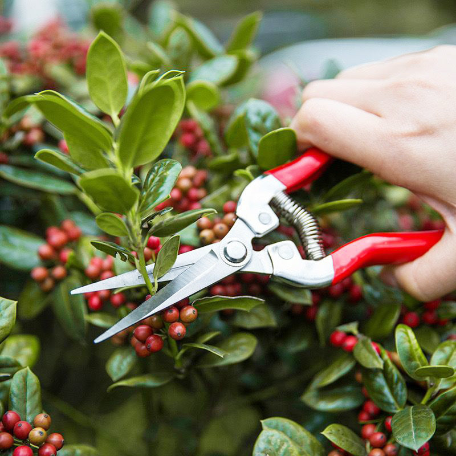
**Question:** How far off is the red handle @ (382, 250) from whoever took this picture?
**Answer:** 0.351 m

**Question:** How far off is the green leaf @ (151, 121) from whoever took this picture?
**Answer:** 0.291 m

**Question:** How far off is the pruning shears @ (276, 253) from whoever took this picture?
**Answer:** 0.345 m

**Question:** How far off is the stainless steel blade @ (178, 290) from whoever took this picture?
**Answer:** 0.321 m

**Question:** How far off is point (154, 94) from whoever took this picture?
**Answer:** 0.281 m

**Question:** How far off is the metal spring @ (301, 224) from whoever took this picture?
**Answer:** 0.350 m

